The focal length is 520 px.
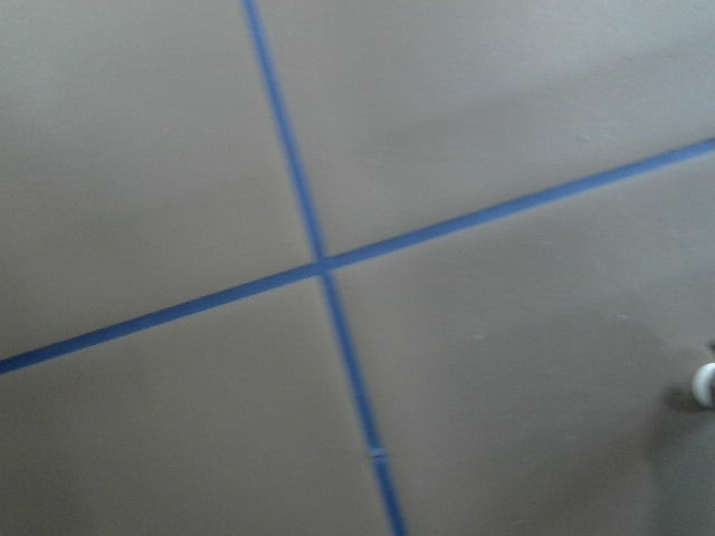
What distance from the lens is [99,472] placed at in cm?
35.3

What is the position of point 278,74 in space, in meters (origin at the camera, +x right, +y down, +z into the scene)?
(-0.059, -0.146, 0.385)

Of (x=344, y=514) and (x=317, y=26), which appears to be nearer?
(x=344, y=514)

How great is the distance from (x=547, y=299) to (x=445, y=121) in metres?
0.15

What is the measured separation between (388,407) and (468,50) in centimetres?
26.6

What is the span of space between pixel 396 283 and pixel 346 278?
3.5 cm

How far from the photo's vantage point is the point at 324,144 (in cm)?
37.9

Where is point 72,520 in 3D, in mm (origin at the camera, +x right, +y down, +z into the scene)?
(-193, 169, 350)

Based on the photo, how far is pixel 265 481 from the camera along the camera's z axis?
35.1 cm

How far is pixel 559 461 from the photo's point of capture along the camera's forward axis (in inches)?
13.77

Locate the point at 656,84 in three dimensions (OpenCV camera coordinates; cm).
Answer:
(21.9, -13.7, 38.0)

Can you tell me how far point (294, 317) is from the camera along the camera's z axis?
364mm

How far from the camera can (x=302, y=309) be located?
14.36 inches

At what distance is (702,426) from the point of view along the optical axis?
35.1cm

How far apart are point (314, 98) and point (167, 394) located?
0.24 metres

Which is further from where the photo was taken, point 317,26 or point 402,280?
point 317,26

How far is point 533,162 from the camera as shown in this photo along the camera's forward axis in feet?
1.23

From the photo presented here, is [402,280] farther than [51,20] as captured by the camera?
No

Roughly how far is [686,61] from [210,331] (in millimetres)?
398

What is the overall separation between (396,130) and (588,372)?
0.713ft

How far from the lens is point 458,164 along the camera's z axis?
1.232 ft
